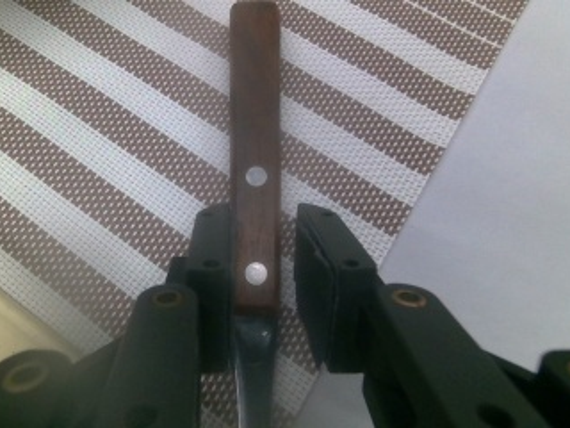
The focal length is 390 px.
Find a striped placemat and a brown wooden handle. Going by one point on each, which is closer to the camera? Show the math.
Striped placemat: pixel (40, 106), depth ≈ 12.5 cm
Brown wooden handle: pixel (250, 107), depth ≈ 9.6 cm
Depths: 9.6 < 12.5
Answer: brown wooden handle
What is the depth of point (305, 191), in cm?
11.7
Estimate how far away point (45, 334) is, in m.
0.10
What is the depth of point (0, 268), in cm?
11.1
